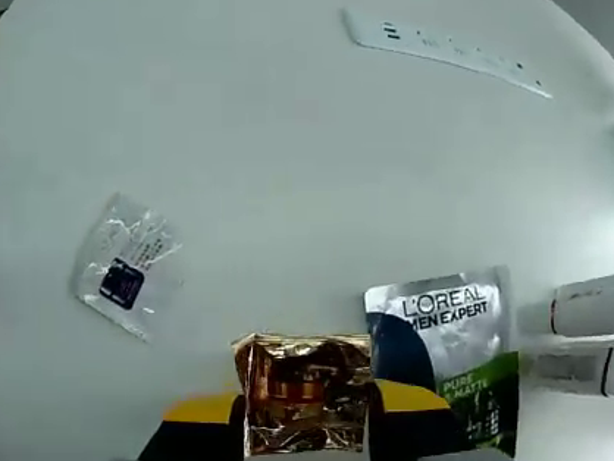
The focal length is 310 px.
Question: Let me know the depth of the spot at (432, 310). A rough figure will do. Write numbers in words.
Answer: One hundred seventy-four millimetres.

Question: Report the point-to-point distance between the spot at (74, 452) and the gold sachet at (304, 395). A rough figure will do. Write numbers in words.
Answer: One hundred fifty-seven millimetres.

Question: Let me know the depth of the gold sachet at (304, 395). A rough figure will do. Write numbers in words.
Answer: One hundred seven millimetres.

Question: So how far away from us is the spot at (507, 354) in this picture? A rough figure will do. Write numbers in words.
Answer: One hundred seventy-three millimetres.

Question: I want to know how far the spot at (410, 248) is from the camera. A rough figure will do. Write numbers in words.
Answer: One hundred eighty-three millimetres.

